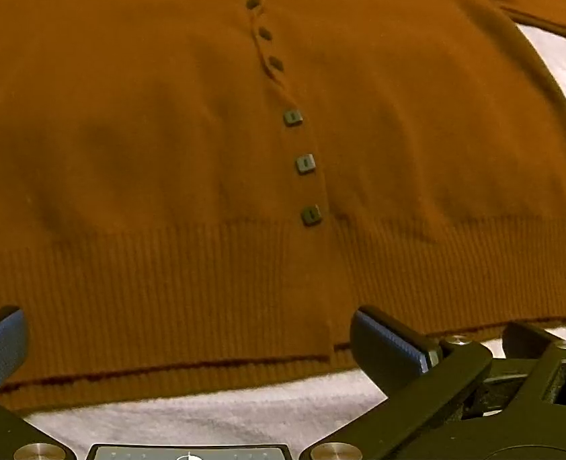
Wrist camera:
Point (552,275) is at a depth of 29.1 cm.
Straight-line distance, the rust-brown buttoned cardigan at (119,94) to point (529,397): 25.1 cm.
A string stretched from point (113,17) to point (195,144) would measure 11.9 cm.
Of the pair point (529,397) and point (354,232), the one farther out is point (354,232).
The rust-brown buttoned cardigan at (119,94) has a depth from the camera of 26.2 cm.
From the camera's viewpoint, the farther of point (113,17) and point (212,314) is point (113,17).
